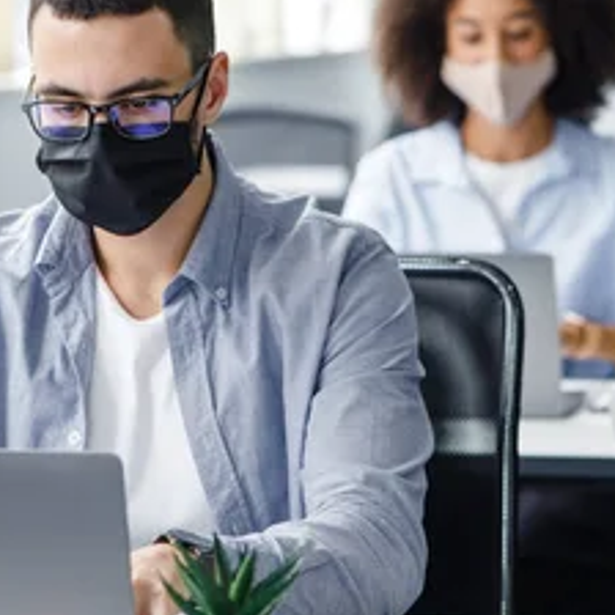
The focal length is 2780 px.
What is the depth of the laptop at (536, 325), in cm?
337.5
